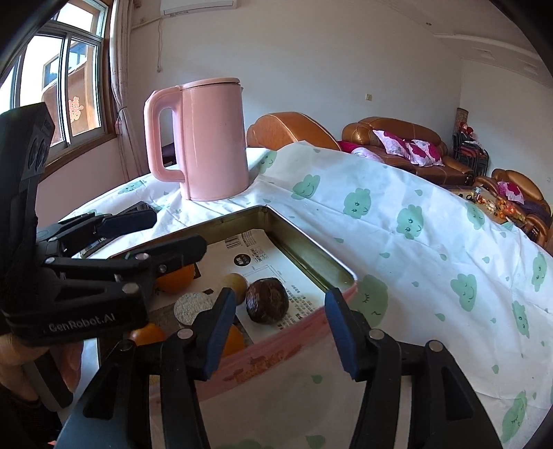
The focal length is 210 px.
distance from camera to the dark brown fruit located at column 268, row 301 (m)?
~0.161 m.
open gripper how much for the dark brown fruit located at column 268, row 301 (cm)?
~3.5 cm.
